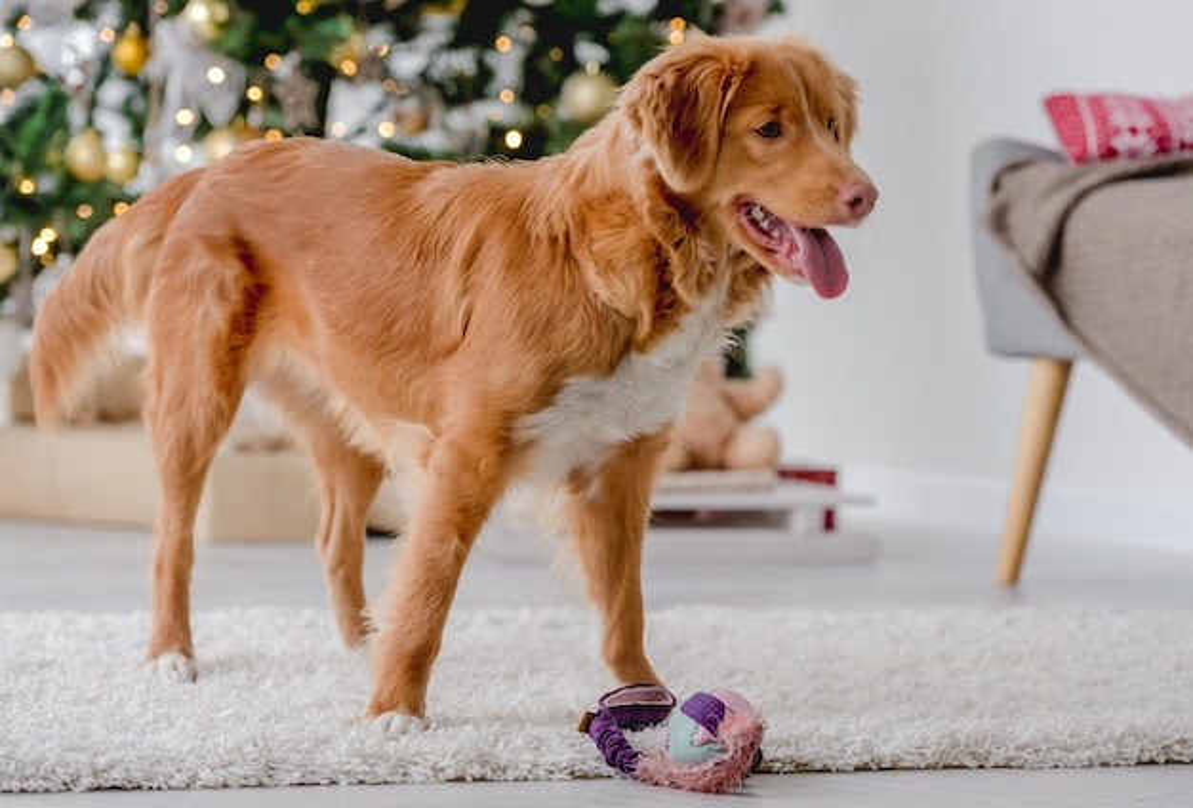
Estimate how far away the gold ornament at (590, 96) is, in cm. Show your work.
Edge pixels: (558, 96), (616, 96)
Actual span ~ 14.3 cm
Span in pixels = 616 - 558 = 58 px
Focal length ~ 1690 px
Depth = focal length * actual span / span in pixels = 1690 * 14.3 / 58 = 416.7 cm
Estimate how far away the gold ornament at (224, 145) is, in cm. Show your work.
Edge pixels: (207, 163), (241, 136)
Actual span ~ 10.6 cm
Span in pixels = sqrt((241 - 207)**2 + (163 - 136)**2) = 43 px
Depth = focal length * actual span / span in pixels = 1690 * 10.6 / 43 = 416.6 cm
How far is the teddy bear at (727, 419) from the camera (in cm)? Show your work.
Edge pixels: (665, 456), (779, 456)
Actual span ~ 28.4 cm
Span in pixels = 779 - 665 = 114 px
Depth = focal length * actual span / span in pixels = 1690 * 28.4 / 114 = 421.0 cm
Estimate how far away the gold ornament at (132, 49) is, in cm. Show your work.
Edge pixels: (139, 27), (113, 62)
Actual span ~ 11.3 cm
Span in pixels = sqrt((139 - 113)**2 + (62 - 27)**2) = 44 px
Depth = focal length * actual span / span in pixels = 1690 * 11.3 / 44 = 434.0 cm
